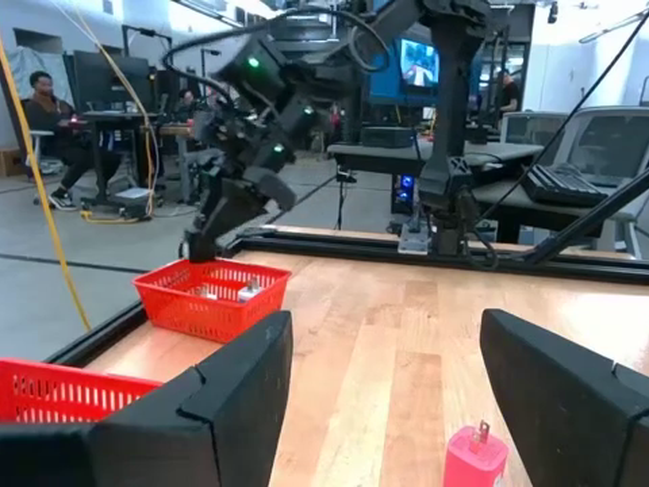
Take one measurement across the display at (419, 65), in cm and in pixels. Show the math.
Physical size: about 11.1 cm
Opposite edges: (419, 43), (419, 85)
Size in the image = 85 - 43 = 42 px
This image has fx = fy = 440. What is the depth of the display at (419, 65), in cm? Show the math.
Depth = focal length * physical size / size in the image = 440 * 11.1 / 42 = 116.3 cm
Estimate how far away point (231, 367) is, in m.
0.074
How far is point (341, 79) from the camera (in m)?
0.517
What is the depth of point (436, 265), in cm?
74.8
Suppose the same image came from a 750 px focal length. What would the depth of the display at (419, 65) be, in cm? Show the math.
Depth = focal length * physical size / size in the image = 750 * 11.1 / 42 = 198.2 cm
